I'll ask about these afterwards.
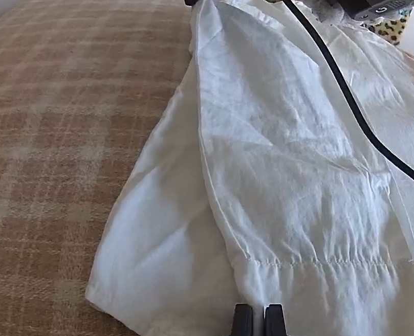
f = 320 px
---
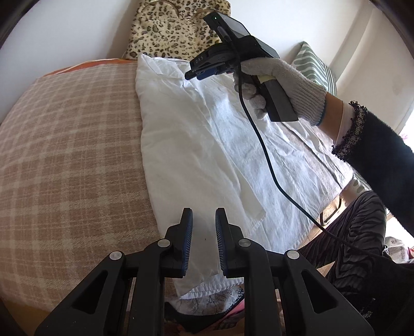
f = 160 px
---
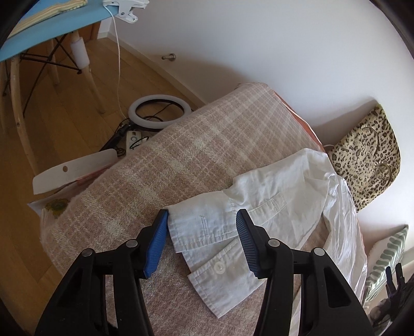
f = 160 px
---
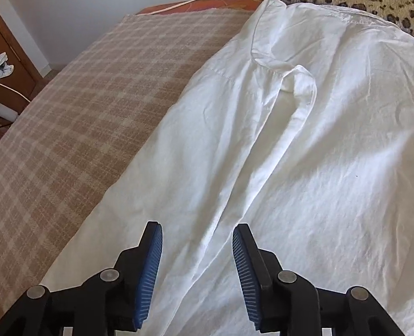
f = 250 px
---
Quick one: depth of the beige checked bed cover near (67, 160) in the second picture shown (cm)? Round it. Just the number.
14
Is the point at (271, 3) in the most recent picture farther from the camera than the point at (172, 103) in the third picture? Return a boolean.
False
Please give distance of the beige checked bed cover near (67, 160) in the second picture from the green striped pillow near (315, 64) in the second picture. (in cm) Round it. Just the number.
118
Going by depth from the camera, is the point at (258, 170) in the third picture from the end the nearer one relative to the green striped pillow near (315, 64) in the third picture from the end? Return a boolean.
True
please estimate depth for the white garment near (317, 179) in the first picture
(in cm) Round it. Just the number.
17
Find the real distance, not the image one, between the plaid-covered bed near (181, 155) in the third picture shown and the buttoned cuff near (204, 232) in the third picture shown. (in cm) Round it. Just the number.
8
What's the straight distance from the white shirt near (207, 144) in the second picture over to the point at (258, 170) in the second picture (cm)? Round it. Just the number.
9
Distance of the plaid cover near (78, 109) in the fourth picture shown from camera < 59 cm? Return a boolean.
True
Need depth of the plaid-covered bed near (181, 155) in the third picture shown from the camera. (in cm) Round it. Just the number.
15
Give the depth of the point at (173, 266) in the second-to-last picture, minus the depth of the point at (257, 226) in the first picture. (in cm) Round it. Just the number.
-4
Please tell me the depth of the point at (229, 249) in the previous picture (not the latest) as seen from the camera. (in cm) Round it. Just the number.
13
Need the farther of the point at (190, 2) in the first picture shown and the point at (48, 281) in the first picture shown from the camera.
point at (190, 2) in the first picture shown
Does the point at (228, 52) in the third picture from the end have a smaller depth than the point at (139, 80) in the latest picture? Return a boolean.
True
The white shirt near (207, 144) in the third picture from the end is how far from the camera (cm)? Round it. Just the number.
20
